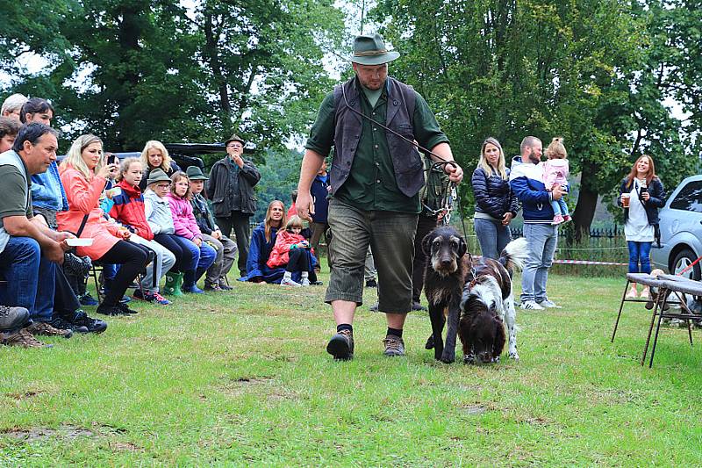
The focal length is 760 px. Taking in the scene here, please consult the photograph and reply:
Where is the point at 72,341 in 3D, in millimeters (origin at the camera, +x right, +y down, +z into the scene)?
(-2276, 875, 6176)

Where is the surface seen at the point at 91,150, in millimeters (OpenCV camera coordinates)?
(-2665, -857, 7770)

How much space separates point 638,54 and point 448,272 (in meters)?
19.8

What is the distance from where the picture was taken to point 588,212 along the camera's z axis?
25859 millimetres

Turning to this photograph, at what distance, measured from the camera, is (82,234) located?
25.2ft

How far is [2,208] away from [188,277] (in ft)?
15.5

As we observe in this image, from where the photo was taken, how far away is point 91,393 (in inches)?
172

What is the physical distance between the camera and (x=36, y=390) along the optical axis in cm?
445

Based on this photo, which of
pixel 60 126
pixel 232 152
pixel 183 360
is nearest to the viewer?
pixel 183 360

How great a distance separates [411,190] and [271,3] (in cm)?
2816

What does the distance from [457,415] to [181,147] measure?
15.0 meters

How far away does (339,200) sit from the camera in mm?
5762

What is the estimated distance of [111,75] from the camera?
29.6 meters

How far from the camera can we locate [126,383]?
4.68 meters

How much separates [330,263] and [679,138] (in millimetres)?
22415

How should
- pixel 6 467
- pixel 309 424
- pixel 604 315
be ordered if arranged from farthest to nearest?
pixel 604 315 > pixel 309 424 > pixel 6 467

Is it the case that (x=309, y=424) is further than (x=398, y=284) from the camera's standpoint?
No

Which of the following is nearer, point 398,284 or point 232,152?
point 398,284

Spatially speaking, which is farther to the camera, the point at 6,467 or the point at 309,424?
the point at 309,424

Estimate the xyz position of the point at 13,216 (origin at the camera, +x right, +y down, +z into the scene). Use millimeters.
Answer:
(-2668, -139, 5977)

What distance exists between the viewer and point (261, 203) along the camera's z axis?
131 ft

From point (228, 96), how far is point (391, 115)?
27285 millimetres

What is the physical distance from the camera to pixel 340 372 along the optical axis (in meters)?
5.11
